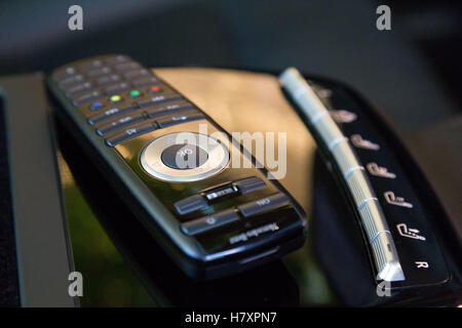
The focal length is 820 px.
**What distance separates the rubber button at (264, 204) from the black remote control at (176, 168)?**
4.2 cm or so.

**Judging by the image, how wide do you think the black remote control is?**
5.0 cm, roughly.

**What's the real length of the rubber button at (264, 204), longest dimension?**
It's about 2.0 cm long.

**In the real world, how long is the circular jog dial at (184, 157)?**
About 3.7 cm, I think.

